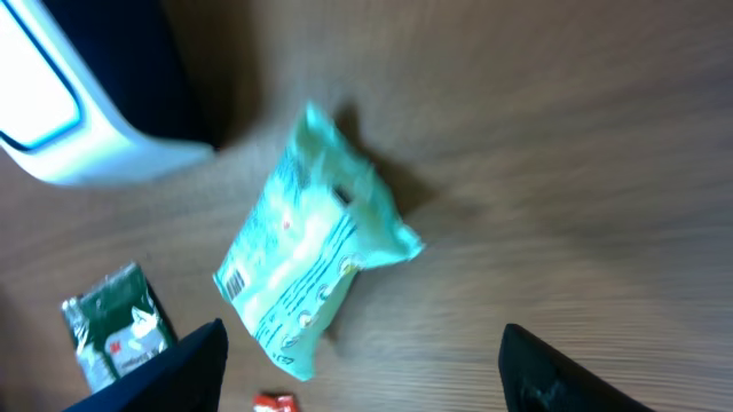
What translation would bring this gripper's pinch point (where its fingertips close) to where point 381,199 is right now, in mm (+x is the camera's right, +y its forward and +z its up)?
(9, 72, 37)

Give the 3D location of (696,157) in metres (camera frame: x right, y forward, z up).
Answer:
(0.117, 0.129, 0.017)

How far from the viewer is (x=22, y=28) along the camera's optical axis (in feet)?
0.470

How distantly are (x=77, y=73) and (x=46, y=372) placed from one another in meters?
0.394

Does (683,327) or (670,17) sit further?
(683,327)

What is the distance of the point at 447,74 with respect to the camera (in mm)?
155

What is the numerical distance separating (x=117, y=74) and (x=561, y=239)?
20.4 cm

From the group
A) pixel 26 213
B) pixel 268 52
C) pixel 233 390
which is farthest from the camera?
pixel 26 213

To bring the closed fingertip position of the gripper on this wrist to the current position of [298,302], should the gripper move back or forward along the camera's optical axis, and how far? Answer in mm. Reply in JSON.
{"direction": "forward", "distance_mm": 81}

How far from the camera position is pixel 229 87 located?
0.661 ft

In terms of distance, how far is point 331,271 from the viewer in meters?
0.164

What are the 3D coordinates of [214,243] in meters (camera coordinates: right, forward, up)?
(-0.094, 0.235, -0.024)

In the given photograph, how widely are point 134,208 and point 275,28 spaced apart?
0.551 ft

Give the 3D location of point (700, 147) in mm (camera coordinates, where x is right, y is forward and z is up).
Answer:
(117, 127, 20)

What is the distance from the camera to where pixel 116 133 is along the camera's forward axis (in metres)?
0.161

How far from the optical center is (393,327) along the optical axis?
0.197 metres

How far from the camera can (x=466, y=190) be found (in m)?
0.164

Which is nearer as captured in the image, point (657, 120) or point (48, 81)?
point (657, 120)

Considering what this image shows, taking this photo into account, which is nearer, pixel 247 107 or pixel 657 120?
pixel 657 120

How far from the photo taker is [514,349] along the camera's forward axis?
0.086m

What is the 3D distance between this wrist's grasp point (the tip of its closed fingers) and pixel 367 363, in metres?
0.127

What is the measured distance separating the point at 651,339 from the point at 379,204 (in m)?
0.123

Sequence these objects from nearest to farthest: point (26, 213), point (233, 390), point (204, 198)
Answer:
point (204, 198)
point (233, 390)
point (26, 213)

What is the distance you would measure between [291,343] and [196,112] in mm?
135

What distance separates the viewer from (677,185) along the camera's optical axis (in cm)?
13.3

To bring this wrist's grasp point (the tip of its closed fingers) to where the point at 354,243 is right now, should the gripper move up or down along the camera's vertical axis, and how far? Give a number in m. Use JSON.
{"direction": "up", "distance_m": 0.019}

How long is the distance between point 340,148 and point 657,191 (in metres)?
0.124
